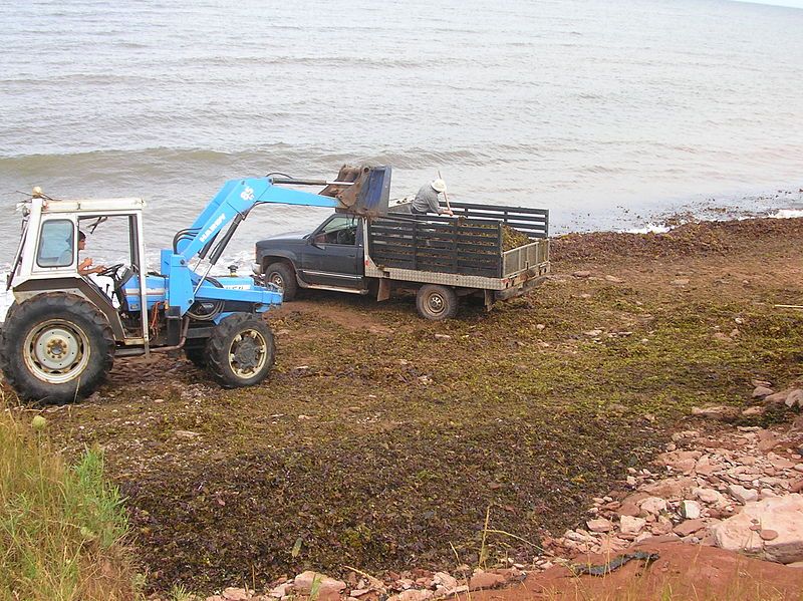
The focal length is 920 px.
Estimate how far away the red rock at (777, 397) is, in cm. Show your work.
Edges: (763, 400), (790, 393)
Actual span ≈ 28.7 cm
Apparent span = √((790 - 763)² + (400 - 393)²) = 28 px
Distance = focal length · actual span / apparent span = 920 · 28.7 / 28 = 943.0 cm
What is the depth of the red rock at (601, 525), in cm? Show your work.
Edges: (587, 527), (612, 523)
Actual span ≈ 19.4 cm
Apparent span = √((612 - 587)² + (527 - 523)²) = 25 px
Distance = focal length · actual span / apparent span = 920 · 19.4 / 25 = 713.9 cm
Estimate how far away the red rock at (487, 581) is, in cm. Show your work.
Edges: (467, 583), (505, 578)
Actual span ≈ 26.2 cm
Apparent span = √((505 - 467)² + (583 - 578)²) = 38 px
Distance = focal length · actual span / apparent span = 920 · 26.2 / 38 = 634.3 cm
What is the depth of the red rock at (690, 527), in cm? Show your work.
Edges: (674, 532), (703, 521)
Actual span ≈ 23.2 cm
Apparent span = √((703 - 674)² + (532 - 521)²) = 31 px
Distance = focal length · actual span / apparent span = 920 · 23.2 / 31 = 688.5 cm
